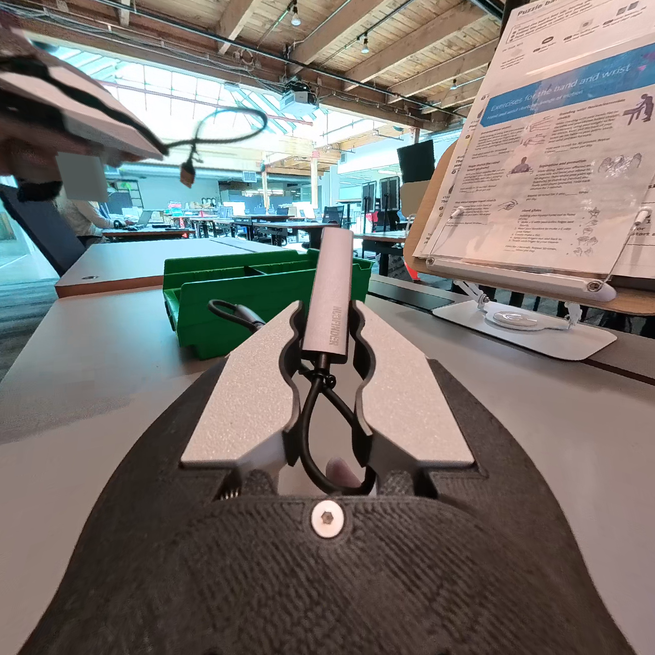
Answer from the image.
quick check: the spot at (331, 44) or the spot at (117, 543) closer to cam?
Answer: the spot at (117, 543)
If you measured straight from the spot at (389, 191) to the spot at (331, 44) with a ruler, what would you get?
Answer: 3.14 m
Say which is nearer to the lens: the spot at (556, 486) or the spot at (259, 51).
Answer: the spot at (556, 486)
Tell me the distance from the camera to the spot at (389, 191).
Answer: 2.81 m
